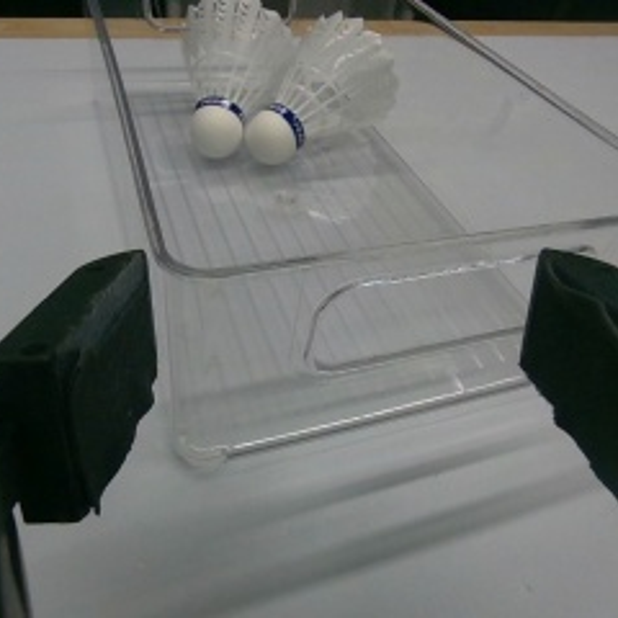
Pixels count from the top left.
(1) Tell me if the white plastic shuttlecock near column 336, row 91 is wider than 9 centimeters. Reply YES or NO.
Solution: NO
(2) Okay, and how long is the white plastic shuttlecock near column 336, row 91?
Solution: Approx. 7 centimeters
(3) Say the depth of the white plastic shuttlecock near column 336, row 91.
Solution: Approx. 28 centimeters
